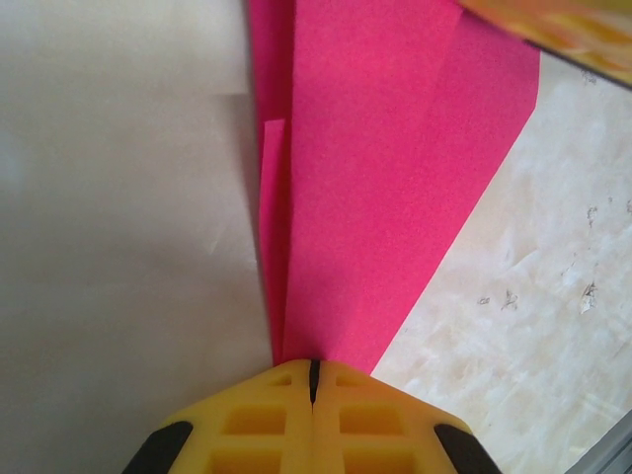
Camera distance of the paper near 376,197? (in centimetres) roughly 9 cm
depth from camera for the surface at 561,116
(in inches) roughly 5 in
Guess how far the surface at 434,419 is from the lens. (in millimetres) roughly 65 mm
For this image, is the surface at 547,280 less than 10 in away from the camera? yes
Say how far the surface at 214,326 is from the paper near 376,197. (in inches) roughly 2 in
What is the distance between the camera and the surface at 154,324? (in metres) roughly 0.07 m
